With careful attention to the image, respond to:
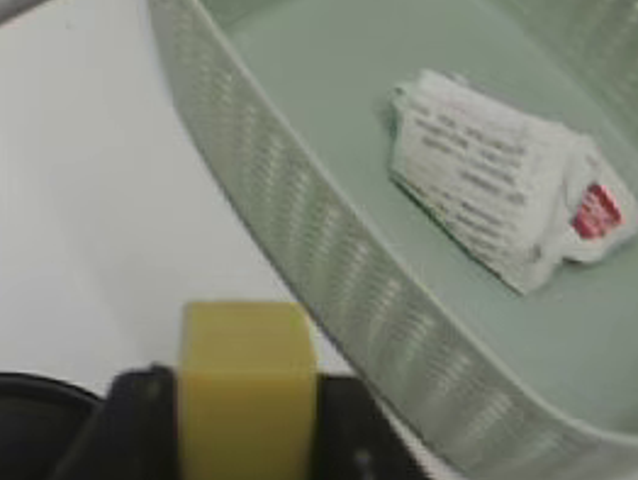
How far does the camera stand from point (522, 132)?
359mm

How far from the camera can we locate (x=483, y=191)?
36.3 cm

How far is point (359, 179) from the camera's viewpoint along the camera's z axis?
388 millimetres

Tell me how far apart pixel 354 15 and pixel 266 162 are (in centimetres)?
12.7

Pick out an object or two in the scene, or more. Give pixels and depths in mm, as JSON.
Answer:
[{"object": "waste paper", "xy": [510, 179], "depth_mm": 361}]

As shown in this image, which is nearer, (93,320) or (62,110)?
(93,320)

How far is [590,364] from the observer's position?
372 mm

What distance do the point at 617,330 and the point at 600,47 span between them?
96 millimetres

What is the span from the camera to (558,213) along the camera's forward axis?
1.222ft

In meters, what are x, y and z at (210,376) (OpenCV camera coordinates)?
(-0.009, 0.012, 0.105)

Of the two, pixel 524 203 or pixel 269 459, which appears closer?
pixel 269 459

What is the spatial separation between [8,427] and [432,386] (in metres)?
0.11

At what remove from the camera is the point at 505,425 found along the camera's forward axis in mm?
283

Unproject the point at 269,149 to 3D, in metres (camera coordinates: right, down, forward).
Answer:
(-0.013, -0.023, 0.302)

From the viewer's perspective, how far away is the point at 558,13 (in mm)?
414

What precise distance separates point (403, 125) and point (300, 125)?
43 millimetres

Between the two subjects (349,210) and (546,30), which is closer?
(349,210)

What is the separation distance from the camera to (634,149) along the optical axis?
40.8 cm
